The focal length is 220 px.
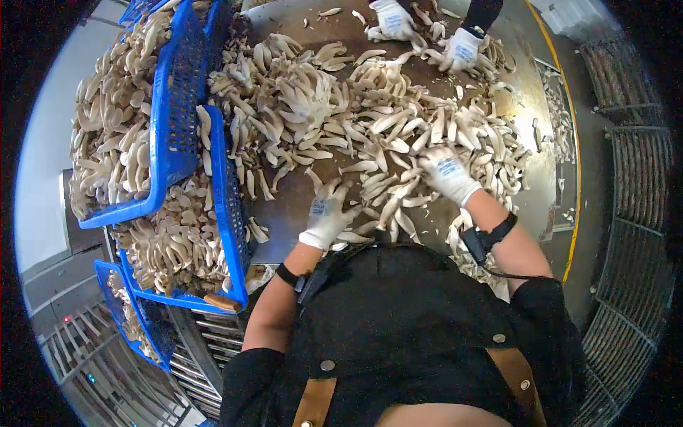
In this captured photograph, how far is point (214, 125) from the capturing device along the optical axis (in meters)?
0.358

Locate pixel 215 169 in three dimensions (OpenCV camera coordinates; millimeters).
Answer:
(-271, -103, 376)

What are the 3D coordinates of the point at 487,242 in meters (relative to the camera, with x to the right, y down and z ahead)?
(0.248, 0.040, 0.334)

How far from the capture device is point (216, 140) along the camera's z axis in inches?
14.48

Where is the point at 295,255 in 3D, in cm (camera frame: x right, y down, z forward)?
(-10.4, 6.8, 41.6)

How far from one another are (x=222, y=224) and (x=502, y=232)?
1.750ft

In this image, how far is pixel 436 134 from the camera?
1.479ft

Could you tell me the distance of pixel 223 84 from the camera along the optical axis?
382 mm

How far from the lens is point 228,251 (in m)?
0.391

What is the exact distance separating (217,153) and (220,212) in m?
0.122

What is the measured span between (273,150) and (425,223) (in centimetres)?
42.3

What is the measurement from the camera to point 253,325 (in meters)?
0.297

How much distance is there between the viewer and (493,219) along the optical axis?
33.8 centimetres

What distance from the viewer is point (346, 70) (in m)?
0.471

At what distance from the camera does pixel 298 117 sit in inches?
16.35
